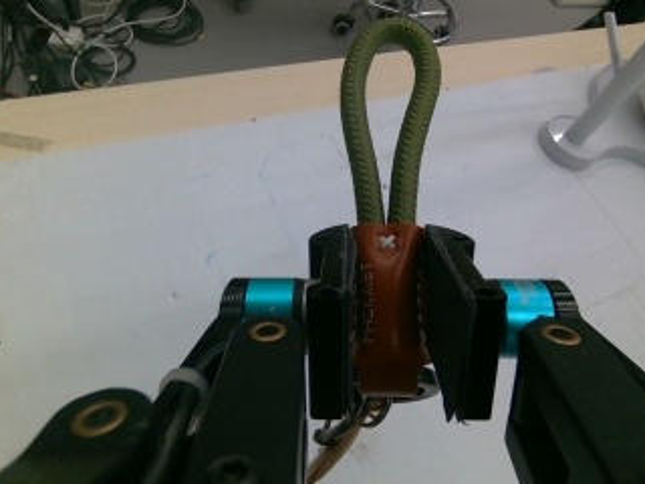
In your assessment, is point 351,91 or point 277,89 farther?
point 277,89

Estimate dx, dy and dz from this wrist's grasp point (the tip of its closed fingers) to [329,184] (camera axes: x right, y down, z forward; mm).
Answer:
(-9, -53, 238)

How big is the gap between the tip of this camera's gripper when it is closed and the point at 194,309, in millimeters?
202

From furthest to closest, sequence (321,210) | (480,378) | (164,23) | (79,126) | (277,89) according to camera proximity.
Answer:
(164,23), (277,89), (79,126), (321,210), (480,378)

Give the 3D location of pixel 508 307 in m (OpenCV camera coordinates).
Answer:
(0.034, 0.012, 0.077)

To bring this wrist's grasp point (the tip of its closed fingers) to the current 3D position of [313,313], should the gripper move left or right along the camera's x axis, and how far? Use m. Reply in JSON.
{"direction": "left", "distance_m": 0.017}

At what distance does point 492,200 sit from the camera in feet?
1.21

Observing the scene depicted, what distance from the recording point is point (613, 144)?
40.9 cm

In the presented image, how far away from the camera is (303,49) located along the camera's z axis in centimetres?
140.4

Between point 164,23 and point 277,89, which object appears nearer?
point 277,89

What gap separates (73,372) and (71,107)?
22.8 cm

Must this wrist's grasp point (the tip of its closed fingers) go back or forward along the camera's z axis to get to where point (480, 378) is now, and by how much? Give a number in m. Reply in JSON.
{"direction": "back", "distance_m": 0.037}

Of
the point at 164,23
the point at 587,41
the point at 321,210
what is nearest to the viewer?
the point at 321,210

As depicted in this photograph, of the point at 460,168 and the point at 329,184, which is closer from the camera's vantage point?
the point at 329,184

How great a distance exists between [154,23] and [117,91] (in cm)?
114.3

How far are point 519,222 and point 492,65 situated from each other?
0.759ft

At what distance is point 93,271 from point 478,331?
276mm

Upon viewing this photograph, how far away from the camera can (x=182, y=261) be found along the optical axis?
11.82 inches

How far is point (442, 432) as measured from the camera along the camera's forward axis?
27.0 cm

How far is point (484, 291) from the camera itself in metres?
0.07

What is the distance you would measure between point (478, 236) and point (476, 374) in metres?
0.29

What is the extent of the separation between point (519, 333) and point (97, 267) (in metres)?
0.28

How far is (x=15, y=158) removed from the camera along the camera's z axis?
1.118ft

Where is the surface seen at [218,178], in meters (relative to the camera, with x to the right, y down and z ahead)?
(-0.078, -0.048, 0.337)

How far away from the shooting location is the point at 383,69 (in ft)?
1.50

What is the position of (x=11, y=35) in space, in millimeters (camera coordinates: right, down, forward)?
(-834, -555, 1211)

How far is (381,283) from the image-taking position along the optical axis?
98 mm
